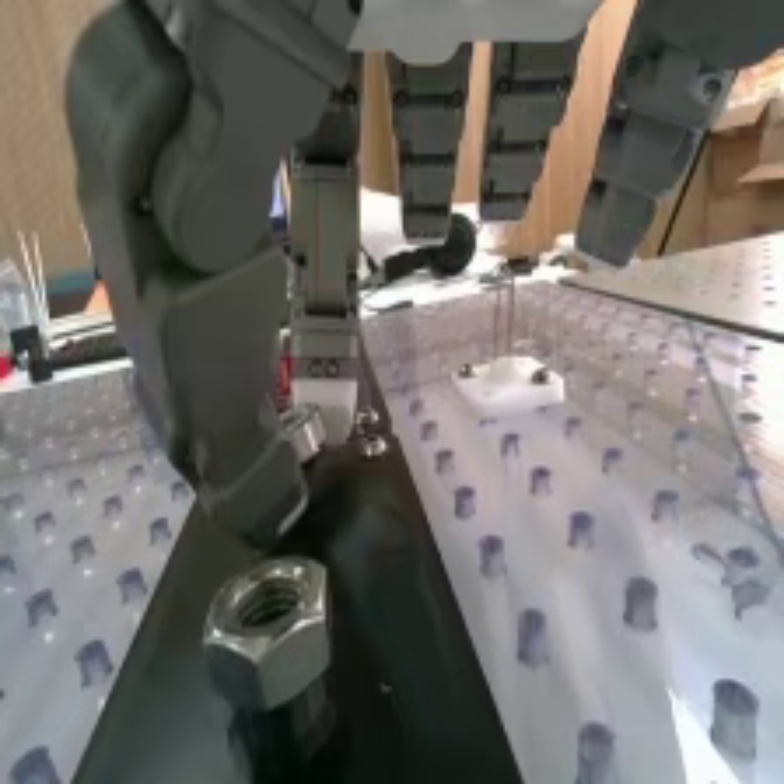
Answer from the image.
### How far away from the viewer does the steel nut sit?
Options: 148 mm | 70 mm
70 mm

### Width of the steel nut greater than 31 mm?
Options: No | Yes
No

